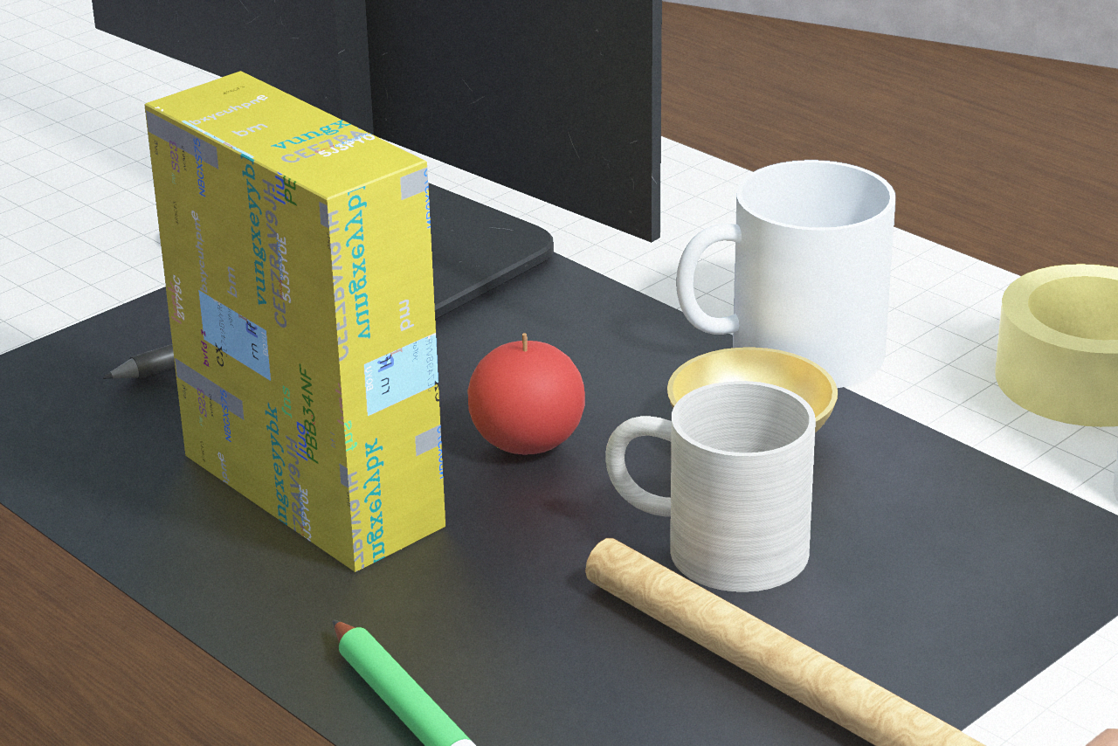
Question: If you measured straight from the box at (301, 313) to the monitor at (458, 101) with a ruler, what would you get? No need to be exact. Tell me briefly.
Answer: Best guess: 0.3 m.

Question: Given the mug at (730, 493) and the monitor at (458, 101), return the one farther from the camera. Tell me briefly.
Answer: The monitor.

Question: Can you tell how far the box at (301, 313) is from the camera? No need to be exact. Tell me briefly.
Answer: Maybe 1.1 m.

Question: The spot at pixel (1113, 72) is how far from the camera? No need to be exact. Tell me briefly.
Answer: It's 3.5 m away.

Question: camera to the spot at pixel (223, 560) distance pls
No need to be exact. Tell me briefly.
Answer: Somewhere near 1.2 m.

Question: Which is nearer to us in this shot, the spot at pixel (672, 652) or the spot at pixel (189, 3)? Tell me briefly.
Answer: The spot at pixel (672, 652), it seems.

